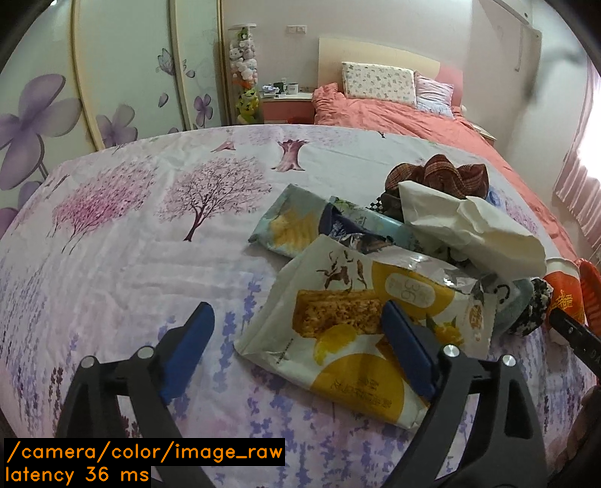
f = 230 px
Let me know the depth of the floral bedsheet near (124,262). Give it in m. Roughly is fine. ~0.16 meters
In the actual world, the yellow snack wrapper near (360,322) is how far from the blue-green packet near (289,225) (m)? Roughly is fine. ~0.09 meters
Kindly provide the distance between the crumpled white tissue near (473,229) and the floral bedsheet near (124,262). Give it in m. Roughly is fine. ~0.27 meters
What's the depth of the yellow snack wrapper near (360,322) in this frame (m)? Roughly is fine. ~0.11 meters
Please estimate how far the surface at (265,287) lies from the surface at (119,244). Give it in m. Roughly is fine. ~0.16 meters
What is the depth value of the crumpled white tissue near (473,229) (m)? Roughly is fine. ~0.11 meters
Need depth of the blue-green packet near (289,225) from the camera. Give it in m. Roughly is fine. ~0.17 meters
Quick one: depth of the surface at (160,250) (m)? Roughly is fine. ~0.17 meters
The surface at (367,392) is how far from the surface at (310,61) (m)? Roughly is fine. ~2.28 meters
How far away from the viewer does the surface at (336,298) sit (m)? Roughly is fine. ~0.12 meters
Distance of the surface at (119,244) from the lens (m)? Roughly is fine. ~0.18 meters
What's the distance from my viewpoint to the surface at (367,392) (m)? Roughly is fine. ~0.09 meters
